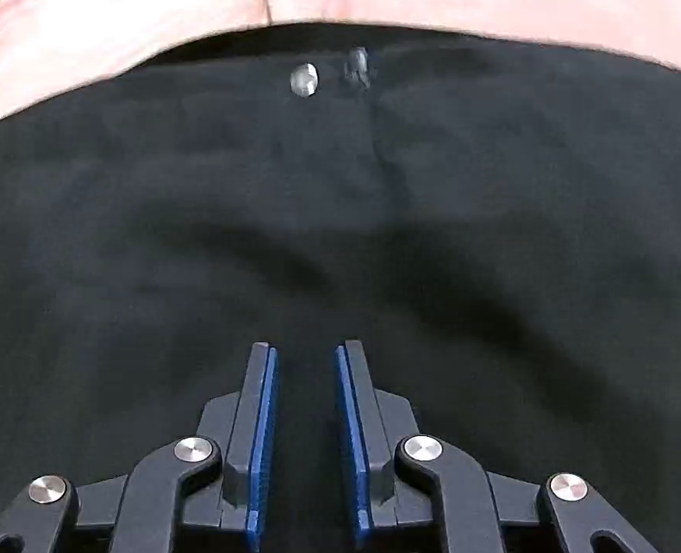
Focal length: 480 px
Of pixel (139, 476) and the small metal button at pixel (304, 79), the more remote from the camera is the small metal button at pixel (304, 79).
Between pixel (189, 26) and the black garment at pixel (374, 261), the greater distance from the camera belongs to pixel (189, 26).
Given pixel (509, 89) and pixel (336, 491), the farther one from the lens is pixel (509, 89).
From the viewpoint of this photo, pixel (521, 191) is 131 millimeters away.
The depth of pixel (173, 301) is 141 millimeters.
